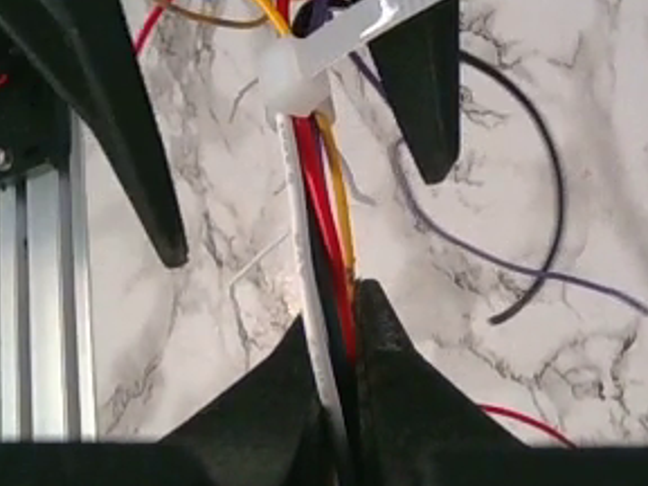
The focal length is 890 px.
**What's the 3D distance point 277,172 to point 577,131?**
approx. 14.1 cm

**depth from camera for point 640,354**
approx. 33.5 cm

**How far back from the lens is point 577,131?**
approx. 36.5 cm

